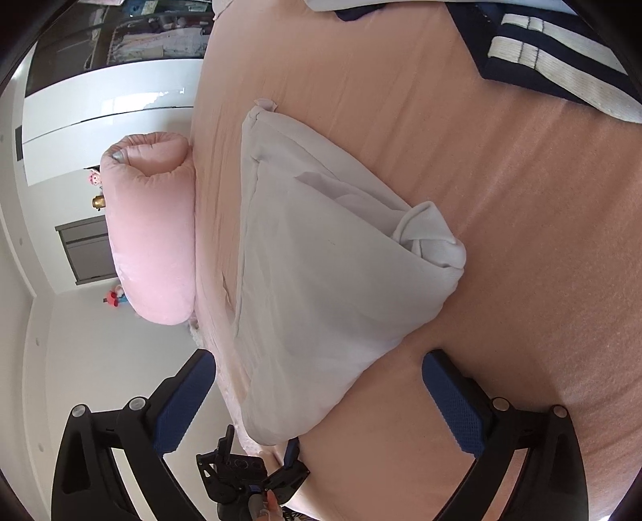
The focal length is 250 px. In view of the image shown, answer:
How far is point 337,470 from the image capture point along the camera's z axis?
19.8cm

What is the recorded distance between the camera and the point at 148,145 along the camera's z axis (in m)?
0.625

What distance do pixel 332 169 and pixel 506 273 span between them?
0.327 ft

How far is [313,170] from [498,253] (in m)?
0.109

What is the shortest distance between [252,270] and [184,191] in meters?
0.633

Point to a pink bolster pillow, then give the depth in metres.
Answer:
(151, 227), 0.680 metres

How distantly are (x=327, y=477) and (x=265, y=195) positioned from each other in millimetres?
313

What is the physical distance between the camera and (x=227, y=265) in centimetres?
40.7

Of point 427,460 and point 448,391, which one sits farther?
point 427,460

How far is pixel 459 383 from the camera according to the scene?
0.247 ft

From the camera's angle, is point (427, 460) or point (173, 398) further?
point (427, 460)

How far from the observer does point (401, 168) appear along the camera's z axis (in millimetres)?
92

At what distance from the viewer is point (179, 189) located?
2.209 feet

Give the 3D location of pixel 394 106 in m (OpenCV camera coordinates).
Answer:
(0.032, -0.076, 0.086)

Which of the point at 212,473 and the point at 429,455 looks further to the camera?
the point at 212,473

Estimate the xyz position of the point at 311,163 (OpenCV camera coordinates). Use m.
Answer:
(-0.006, -0.070, 0.138)

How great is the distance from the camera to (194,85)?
1.150 metres

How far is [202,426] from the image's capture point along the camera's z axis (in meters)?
1.644
